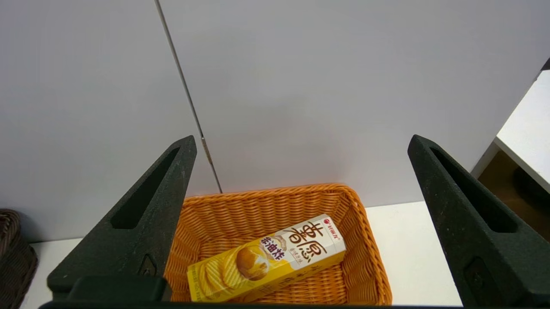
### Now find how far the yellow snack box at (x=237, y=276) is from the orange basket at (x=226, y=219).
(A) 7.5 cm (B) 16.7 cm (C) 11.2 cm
C

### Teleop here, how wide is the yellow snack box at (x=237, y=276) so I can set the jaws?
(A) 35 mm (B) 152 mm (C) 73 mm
C

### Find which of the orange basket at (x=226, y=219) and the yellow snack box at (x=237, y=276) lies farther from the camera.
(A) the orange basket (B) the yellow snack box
A

